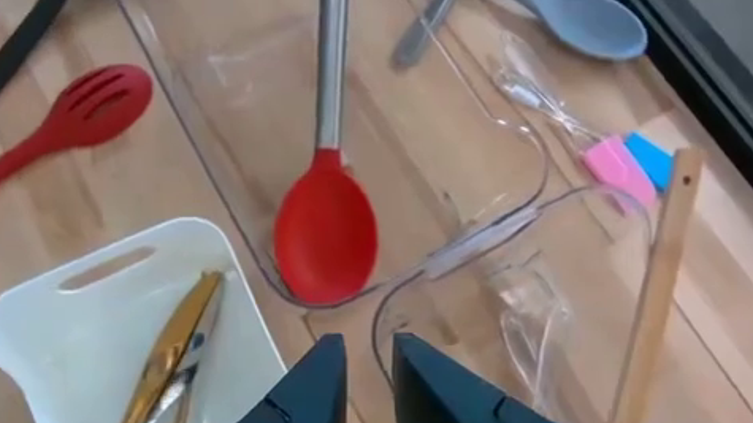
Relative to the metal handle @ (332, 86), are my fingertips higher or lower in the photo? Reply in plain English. The fingertips are lower in the photo.
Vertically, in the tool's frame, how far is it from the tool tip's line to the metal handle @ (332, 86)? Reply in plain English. 0.050 meters up in the tool frame.
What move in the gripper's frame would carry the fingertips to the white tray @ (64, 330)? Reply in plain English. In the end effector's own frame, reaching the white tray @ (64, 330) takes a move of 0.176 meters to the left, 0.091 meters down and 0.191 meters forward.
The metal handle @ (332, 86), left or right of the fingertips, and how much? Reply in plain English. For the metal handle @ (332, 86): 0.009 meters to the left.
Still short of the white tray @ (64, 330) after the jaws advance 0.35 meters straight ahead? No.
